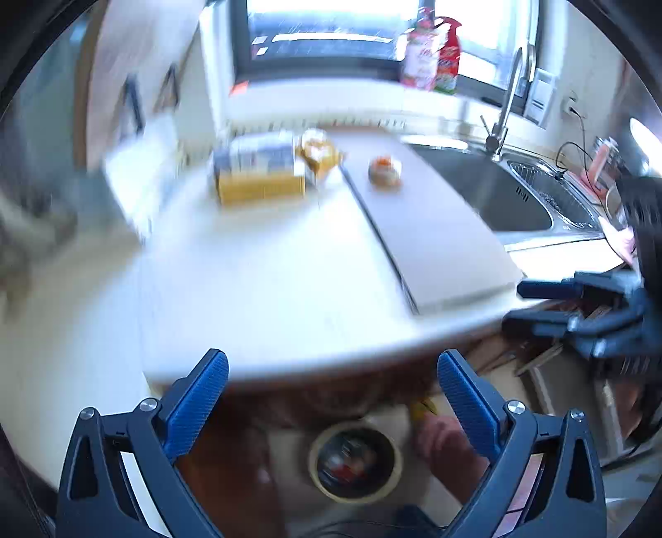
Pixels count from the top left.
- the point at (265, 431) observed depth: 0.73 metres
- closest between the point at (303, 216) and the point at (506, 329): the point at (506, 329)
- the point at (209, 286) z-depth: 0.24 metres
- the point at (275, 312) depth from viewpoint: 0.22 metres
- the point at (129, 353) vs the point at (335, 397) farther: the point at (335, 397)
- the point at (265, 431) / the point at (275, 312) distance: 0.72 metres
